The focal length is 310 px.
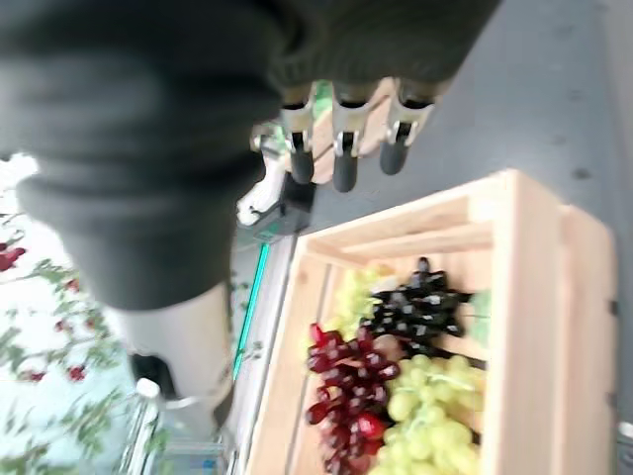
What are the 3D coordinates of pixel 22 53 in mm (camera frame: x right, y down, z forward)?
(-36, -26, 40)

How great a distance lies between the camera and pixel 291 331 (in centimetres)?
41.2

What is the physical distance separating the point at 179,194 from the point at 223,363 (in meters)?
0.05

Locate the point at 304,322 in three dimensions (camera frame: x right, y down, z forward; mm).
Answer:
(4, 94, 421)

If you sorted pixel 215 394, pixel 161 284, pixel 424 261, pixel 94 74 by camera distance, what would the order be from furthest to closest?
pixel 424 261 > pixel 215 394 > pixel 161 284 > pixel 94 74

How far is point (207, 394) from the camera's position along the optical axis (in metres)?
0.09

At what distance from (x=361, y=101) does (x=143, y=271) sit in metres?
0.12

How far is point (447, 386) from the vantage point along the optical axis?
250 mm

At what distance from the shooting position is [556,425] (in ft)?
0.52

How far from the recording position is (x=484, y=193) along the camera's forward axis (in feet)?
0.64

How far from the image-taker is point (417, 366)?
277mm

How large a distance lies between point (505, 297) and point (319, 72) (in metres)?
0.14

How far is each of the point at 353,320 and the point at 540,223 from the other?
24.2cm

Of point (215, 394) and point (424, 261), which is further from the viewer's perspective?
point (424, 261)

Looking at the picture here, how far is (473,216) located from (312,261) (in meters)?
0.24

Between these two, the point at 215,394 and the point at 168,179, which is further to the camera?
the point at 215,394

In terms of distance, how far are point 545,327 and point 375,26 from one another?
0.569 ft

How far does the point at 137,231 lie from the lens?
0.184 feet

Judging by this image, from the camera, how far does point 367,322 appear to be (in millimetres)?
349

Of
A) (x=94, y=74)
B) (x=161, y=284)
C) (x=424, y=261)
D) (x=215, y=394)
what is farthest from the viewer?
(x=424, y=261)

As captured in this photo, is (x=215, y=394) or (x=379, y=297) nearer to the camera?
(x=215, y=394)

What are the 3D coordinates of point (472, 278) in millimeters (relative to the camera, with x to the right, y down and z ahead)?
(160, 24, 293)

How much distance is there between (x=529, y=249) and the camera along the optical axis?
167 millimetres
